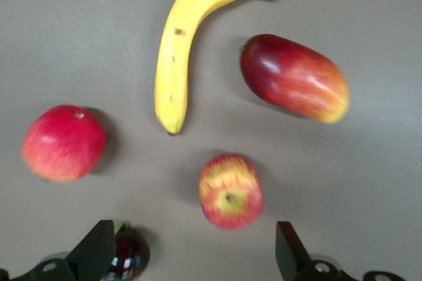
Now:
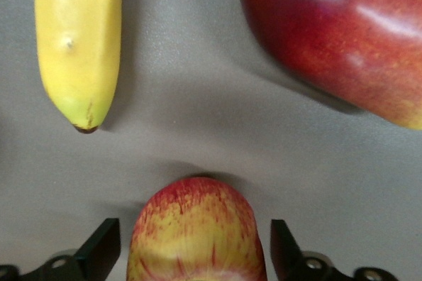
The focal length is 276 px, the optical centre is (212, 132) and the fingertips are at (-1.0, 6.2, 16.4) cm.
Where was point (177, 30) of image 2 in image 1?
[212, 83]
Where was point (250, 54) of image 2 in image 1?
[247, 92]
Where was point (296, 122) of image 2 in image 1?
[272, 123]
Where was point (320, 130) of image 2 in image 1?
[285, 127]
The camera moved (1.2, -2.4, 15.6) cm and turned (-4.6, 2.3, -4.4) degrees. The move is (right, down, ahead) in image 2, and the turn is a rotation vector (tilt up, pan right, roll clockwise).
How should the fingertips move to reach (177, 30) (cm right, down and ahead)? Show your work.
Match in image 1: (212, 83)
Lens distortion: small
Corrected for the turn = (212, 83) rotated by (4.6, -2.3, 4.4) degrees = (206, 59)
Disparity in x = 206 - 177 = 29 px
Pixels from centre = 206 - 212 = -6 px
Depth = (focal length * move right - pixels from centre * move ahead) / disparity = (276 * 1.2 - (-6) * 15.6) / 29 = (331.2 - (-93.6)) / 29 = 424.8 / 29 = 14.6 cm
Right of the camera = (x - centre x) * depth / focal length = (177 - 212) * 14.6 / 276 = -1.9 cm
Down from the camera = (y - centre y) * depth / focal length = (30 - 132) * 14.6 / 276 = -5.4 cm
Offset = (right, down, depth) - fingertips = (-1.9, -5.4, 14.6) - (-1.0, 6.2, 16.4) = (-0.9, -11.6, -1.8) cm
Would the fingertips close on that exact spot? no
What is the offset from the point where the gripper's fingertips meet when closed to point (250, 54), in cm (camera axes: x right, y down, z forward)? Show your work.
Match in image 1: (247, 92)
Lens distortion: small
Corrected for the turn = (247, 92) rotated by (4.6, -2.3, 4.4) degrees = (240, 72)
Disparity in y = 72 - 54 = 18 px
Pixels from centre = 72 - 132 = -60 px
Depth = (focal length * move down - pixels from centre * move ahead) / disparity = (276 * (-2.4) - (-60) * 15.6) / 18 = (-662.4 - (-936)) / 18 = 273.6 / 18 = 15.2 cm
Right of the camera = (x - centre x) * depth / focal length = (250 - 212) * 15.2 / 276 = 2.1 cm
Down from the camera = (y - centre y) * depth / focal length = (54 - 132) * 15.2 / 276 = -4.3 cm
Offset = (right, down, depth) - fingertips = (2.1, -4.3, 15.2) - (-1.0, 6.2, 16.4) = (3.1, -10.5, -1.2) cm
Would the fingertips close on that exact spot? no
